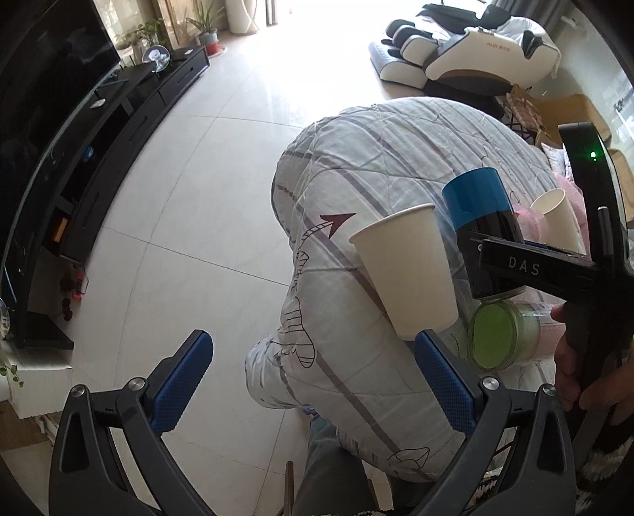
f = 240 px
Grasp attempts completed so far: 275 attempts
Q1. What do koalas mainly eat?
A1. Koalas mainly eat eucalyptus leaves.

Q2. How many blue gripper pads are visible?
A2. Two pads

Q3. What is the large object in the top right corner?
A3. It is a white and black massage chair.

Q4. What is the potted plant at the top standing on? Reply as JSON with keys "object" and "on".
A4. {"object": "potted plant", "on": "floor"}

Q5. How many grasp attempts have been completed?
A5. 275 attempts

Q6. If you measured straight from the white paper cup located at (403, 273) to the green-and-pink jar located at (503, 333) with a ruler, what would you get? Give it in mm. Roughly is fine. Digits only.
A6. 111

